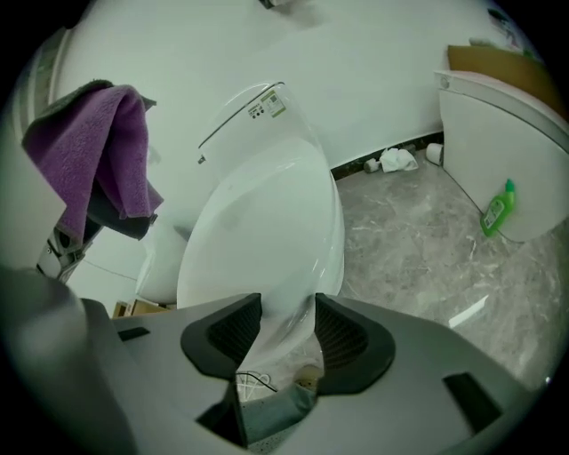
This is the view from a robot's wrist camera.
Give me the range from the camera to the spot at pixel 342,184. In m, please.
0.772 m
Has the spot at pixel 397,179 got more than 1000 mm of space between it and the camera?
no
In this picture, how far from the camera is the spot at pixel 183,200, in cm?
93.0 cm
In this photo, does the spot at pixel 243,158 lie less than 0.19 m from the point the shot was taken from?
no
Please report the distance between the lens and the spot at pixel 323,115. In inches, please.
21.4 in
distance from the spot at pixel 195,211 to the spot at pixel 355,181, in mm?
1236 mm
